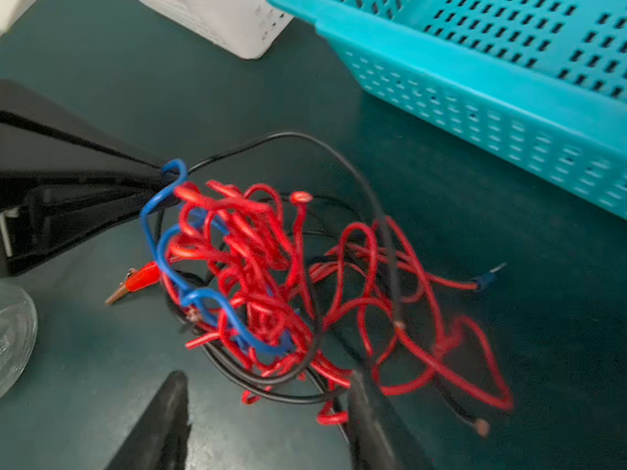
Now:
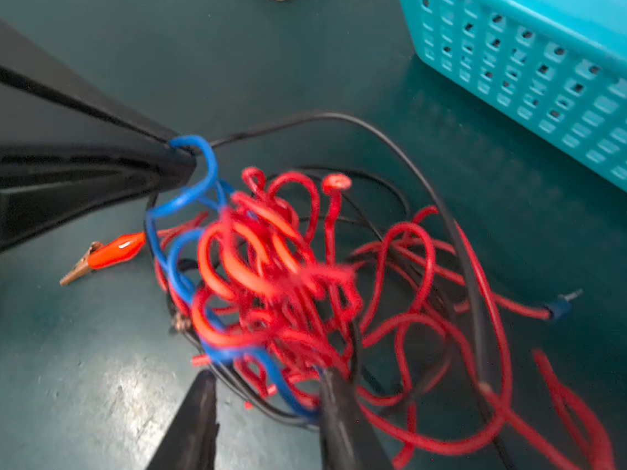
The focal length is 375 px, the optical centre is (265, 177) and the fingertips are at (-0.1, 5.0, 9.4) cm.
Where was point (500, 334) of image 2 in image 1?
[432, 301]
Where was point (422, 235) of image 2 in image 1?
[366, 230]
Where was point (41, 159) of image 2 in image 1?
[67, 181]
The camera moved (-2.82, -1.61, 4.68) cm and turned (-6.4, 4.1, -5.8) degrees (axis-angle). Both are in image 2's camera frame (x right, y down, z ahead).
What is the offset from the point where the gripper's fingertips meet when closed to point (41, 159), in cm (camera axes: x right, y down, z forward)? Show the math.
In image 1: (67, 181)
Lens distortion: small, but non-square pixels can throw off triangulation
Depth ≈ 9.6 cm
Right of the camera = (x − centre x) × depth ÷ focal length = (41 − 265) × 9.6 ÷ 375 = -5.7 cm
Down from the camera = (y − centre y) × depth ÷ focal length = (159 − 177) × 9.6 ÷ 375 = -0.5 cm
Offset = (right, down, depth) − fingertips = (-5.7, -0.5, 9.6) − (-0.1, 5.0, 9.4) = (-5.6, -5.5, 0.2) cm
Would the fingertips close on that exact spot? no
